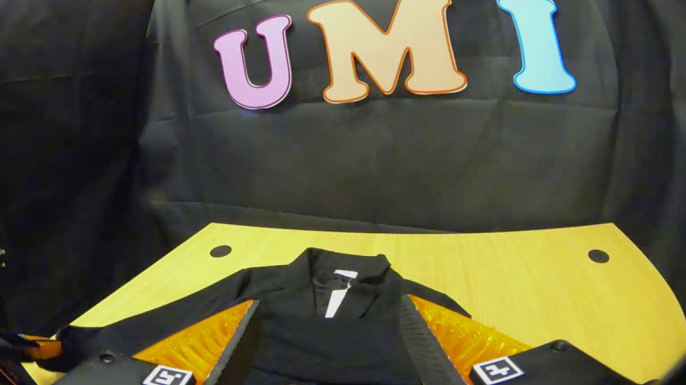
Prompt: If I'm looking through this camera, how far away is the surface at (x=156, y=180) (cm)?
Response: The photo places the surface at (x=156, y=180) at a depth of 104.1 centimetres.

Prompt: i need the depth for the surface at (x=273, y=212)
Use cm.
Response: The z-distance from the camera to the surface at (x=273, y=212) is 92.7 centimetres.

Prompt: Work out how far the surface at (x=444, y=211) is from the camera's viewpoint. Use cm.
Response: Measured from the camera, the surface at (x=444, y=211) is 73.8 centimetres away.

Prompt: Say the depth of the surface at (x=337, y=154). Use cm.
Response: Seen from the camera, the surface at (x=337, y=154) lies at a depth of 78.4 centimetres.

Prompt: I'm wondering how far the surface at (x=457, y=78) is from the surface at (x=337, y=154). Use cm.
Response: The distance separating the surface at (x=337, y=154) and the surface at (x=457, y=78) is roughly 38.5 centimetres.

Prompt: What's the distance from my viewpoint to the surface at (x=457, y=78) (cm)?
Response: Along the camera's viewing axis, the surface at (x=457, y=78) is 60.8 centimetres out.

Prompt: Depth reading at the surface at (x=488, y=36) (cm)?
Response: The distance between the camera and the surface at (x=488, y=36) comes out to 53.5 centimetres.

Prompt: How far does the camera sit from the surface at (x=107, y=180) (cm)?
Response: From the viewpoint of this photo, the surface at (x=107, y=180) is 79.5 centimetres away.

